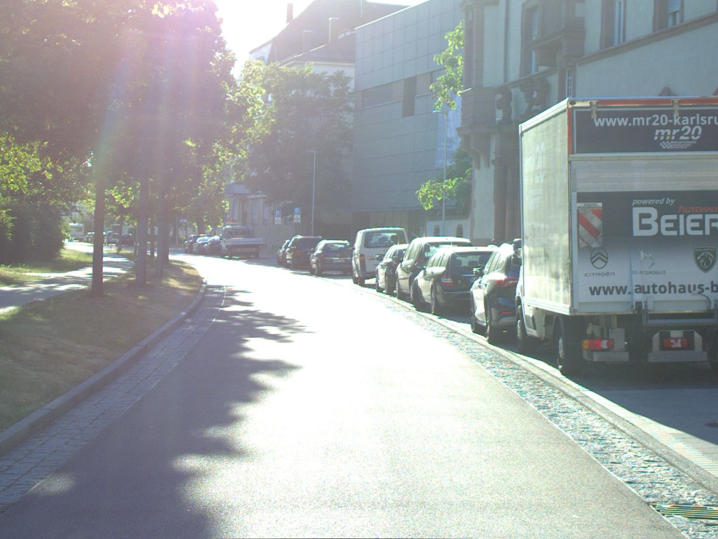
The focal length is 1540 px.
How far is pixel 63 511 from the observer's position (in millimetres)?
9057

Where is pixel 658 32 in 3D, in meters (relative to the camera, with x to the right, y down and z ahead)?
(7.78, -6.10, 40.04)

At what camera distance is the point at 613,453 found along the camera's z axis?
11.6 m

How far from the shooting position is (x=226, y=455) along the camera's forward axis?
36.9ft

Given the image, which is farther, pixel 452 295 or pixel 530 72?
pixel 530 72

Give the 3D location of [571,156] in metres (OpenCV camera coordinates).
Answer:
(2.29, -1.21, 16.60)

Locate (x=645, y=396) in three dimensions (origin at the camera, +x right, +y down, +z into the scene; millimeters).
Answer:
(2902, 1279, 15610)

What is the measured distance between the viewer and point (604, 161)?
16374 millimetres

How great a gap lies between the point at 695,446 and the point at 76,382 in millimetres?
6347

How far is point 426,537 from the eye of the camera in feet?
26.9

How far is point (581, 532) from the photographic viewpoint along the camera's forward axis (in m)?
8.34

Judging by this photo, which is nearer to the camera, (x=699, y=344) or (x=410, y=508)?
(x=410, y=508)

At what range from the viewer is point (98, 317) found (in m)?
25.0

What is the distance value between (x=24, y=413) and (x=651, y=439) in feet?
17.0

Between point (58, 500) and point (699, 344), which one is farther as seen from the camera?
point (699, 344)

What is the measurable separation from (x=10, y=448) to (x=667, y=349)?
7.78m

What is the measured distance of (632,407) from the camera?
1476 cm

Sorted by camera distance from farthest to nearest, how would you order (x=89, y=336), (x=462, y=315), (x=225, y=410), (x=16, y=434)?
(x=462, y=315), (x=89, y=336), (x=225, y=410), (x=16, y=434)

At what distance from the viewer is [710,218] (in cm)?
1636

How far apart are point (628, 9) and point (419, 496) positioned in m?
35.4

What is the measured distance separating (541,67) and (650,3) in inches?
407

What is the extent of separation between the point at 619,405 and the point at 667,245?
227 cm

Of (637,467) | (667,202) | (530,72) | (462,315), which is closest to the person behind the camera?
(637,467)
